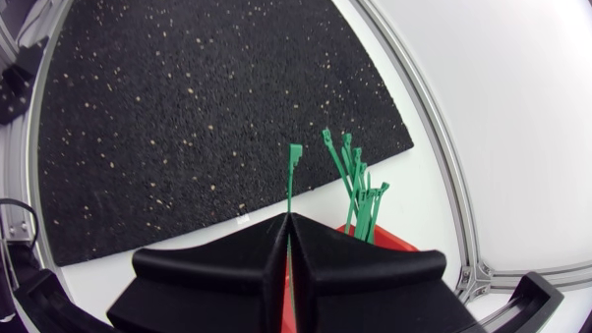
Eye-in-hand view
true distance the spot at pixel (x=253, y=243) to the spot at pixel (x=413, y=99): 47.1 centimeters
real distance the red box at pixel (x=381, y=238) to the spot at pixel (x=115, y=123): 33.5 centimeters
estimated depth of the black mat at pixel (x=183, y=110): 24.1 centimeters
